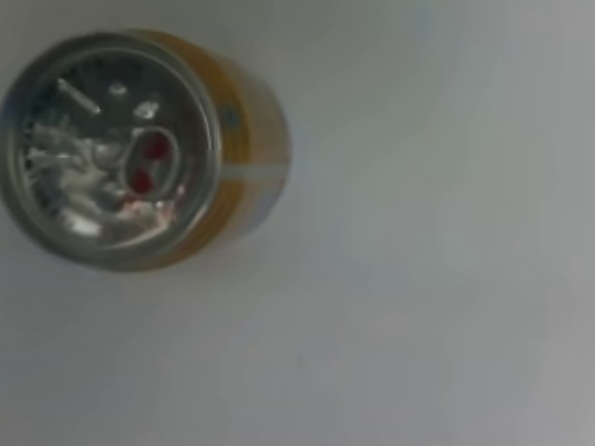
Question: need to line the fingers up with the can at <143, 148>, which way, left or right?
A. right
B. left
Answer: B.

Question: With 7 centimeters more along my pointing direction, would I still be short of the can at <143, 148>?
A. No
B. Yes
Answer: B.

